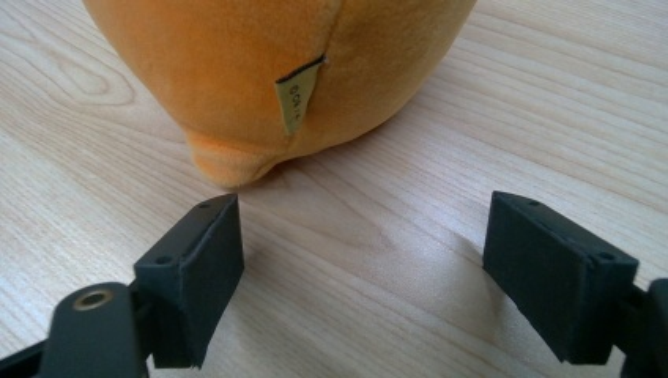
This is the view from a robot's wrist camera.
farther from viewpoint pixel column 352, row 156 vs the orange plush toy at column 260, row 87 ... Pixel column 352, row 156
depth of the sewn-in label at column 295, row 103 ... 0.08 m
measured distance pixel column 352, row 156 to the sewn-in label at column 295, row 103 ... 0.05 m
measured depth of pixel column 418, row 355 ... 0.09 m
